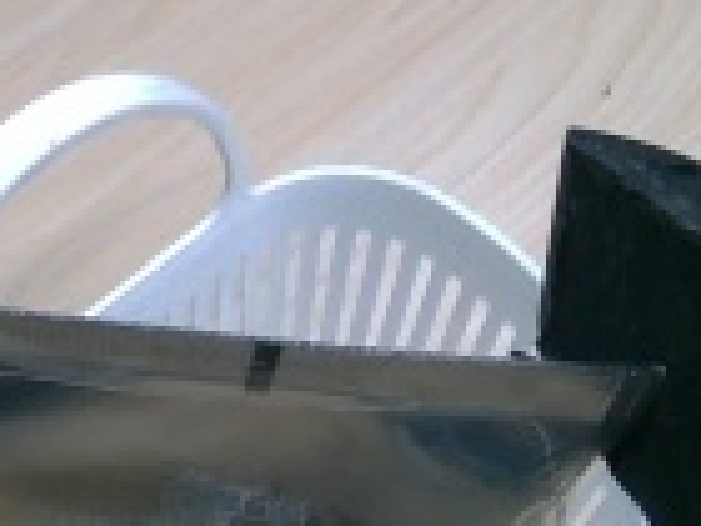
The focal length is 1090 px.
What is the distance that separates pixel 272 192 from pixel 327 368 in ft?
0.58

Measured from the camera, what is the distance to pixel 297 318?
28.6 centimetres

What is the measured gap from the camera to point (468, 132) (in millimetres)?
409

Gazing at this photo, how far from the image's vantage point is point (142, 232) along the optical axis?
36.4 centimetres

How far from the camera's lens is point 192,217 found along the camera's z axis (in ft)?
1.21

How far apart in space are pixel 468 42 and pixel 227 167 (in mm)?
231

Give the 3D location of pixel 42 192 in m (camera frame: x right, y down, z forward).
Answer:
(-0.107, -0.024, 0.367)

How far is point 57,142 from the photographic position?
0.582 feet

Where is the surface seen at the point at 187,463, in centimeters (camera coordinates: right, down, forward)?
(-1.1, 1.4, 7.6)

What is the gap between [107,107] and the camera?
184 mm

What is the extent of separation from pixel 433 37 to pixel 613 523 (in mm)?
252

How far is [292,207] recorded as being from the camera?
0.25 meters

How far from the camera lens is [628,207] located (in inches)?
3.77

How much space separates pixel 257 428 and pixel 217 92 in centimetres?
34.4

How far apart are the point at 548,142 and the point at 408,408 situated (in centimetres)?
34.6

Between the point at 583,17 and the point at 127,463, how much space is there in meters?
0.41

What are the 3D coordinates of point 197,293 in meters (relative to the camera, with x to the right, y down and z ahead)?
(-0.036, 0.007, 0.251)

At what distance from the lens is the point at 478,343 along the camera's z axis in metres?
0.27
